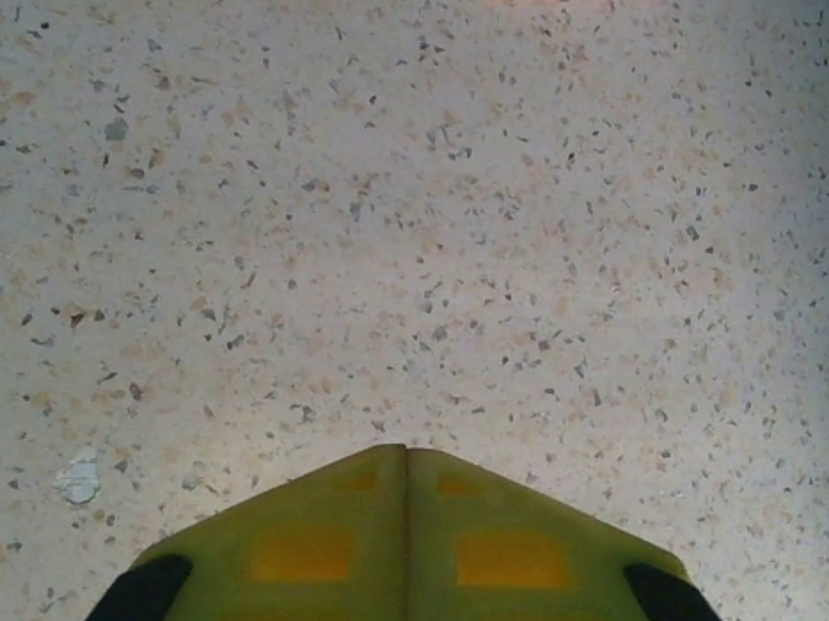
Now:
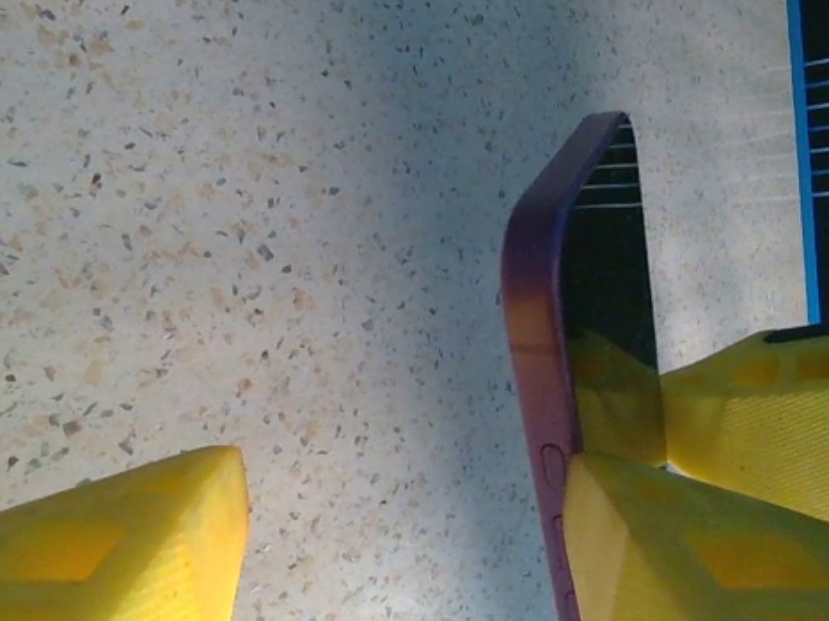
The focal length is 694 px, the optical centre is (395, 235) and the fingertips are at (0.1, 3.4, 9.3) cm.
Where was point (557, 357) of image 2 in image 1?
out of view
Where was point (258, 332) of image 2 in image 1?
[683, 300]
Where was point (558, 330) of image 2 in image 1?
out of view
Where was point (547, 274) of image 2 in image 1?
out of view
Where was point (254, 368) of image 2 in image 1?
[679, 331]
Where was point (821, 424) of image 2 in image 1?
out of view
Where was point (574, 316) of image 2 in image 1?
out of view
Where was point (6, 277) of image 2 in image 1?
[510, 221]
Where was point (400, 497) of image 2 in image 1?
[804, 490]
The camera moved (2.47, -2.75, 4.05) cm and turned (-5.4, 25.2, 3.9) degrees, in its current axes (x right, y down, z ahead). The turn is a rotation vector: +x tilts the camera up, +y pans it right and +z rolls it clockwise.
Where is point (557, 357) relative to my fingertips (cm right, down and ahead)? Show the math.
Same point in image 1: out of view, so can't triangulate
Depth by eye ≈ 9.2 cm
Right of the camera = (x - centre x) * depth / focal length = (557 - 395) * 9.2 / 694 = 2.1 cm
Down from the camera = (y - centre y) * depth / focal length = (357 - 235) * 9.2 / 694 = 1.6 cm
Offset = (right, down, depth) - fingertips = (2.1, 1.6, 9.2) - (0.1, 3.4, 9.3) = (2.0, -1.8, -0.1) cm
Is that point where the fingertips would close? maybe
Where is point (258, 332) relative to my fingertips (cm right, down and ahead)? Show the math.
Same point in image 1: (683, 300)
Lens distortion: small
Without the rotation = (683, 300) rotated by (5.4, -25.2, -3.9) degrees = (364, 223)
Shift in y = 223 - 332 = -109 px
Pixels from centre = 223 - 235 = -12 px
Depth = (focal length * move down - pixels from centre * move ahead) / shift = (694 * (-2.75) - (-12) * 4.05) / (-109) = (-1908.5 - (-48.6)) / (-109) = -1859.9 / (-109) = 17.1 cm
Right of the camera = (x - centre x) * depth / focal length = (258 - 395) * 17.1 / 694 = -3.4 cm
Down from the camera = (y - centre y) * depth / focal length = (332 - 235) * 17.1 / 694 = 2.4 cm
Offset = (right, down, depth) - fingertips = (-3.4, 2.4, 17.1) - (0.1, 3.4, 9.3) = (-3.5, -1.0, 7.8) cm
Is that point where the fingertips would close? no
